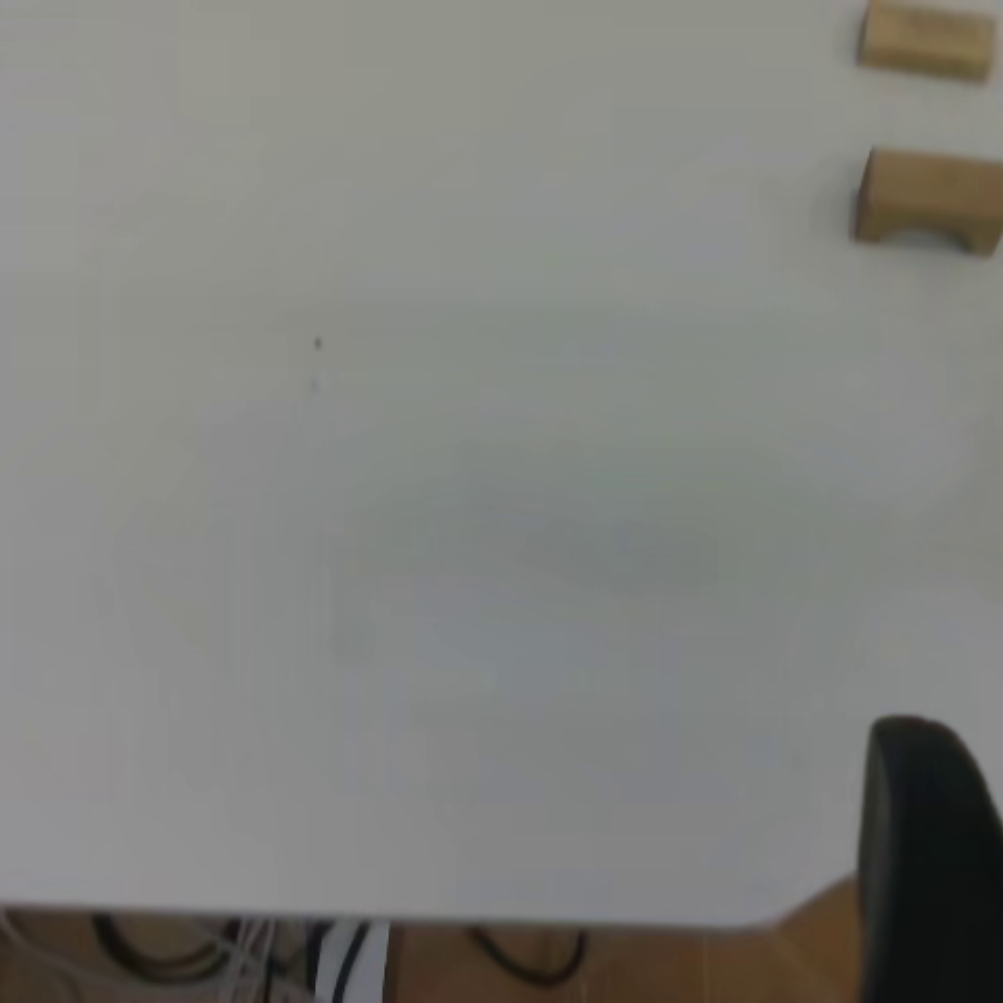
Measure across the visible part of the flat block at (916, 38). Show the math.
True size ≈ 6.3 cm
Endpoints: (861, 30), (995, 50)
Size in the image = sqrt((995 - 861)^2 + (50 - 30)^2) = 135 px
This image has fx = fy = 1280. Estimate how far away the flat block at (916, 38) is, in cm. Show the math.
Distance = focal length * true size / size in the image = 1280 * 6.3 / 135 = 59.7 cm
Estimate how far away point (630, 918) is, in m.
0.458
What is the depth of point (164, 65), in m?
0.618
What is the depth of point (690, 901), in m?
0.460
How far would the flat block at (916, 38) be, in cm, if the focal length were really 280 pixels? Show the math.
Distance = focal length * true size / size in the image = 280 * 6.3 / 135 = 13.1 cm
